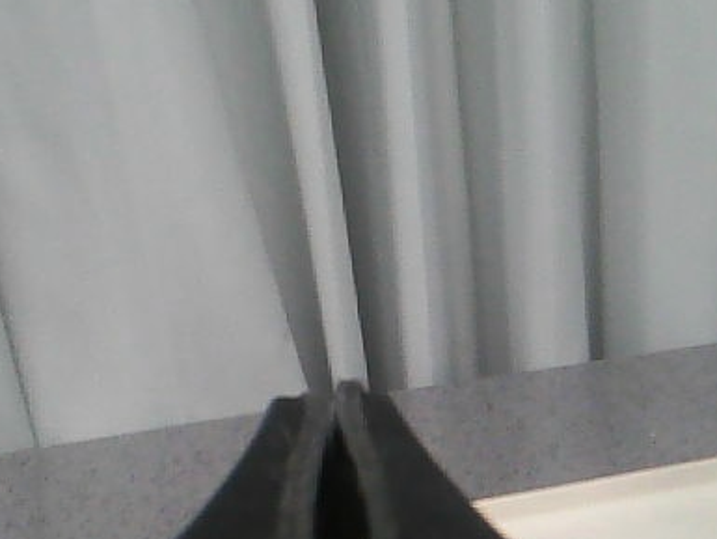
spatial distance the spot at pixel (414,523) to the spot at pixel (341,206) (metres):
0.563
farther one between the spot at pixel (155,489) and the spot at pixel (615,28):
spot at pixel (615,28)
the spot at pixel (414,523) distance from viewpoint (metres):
0.082
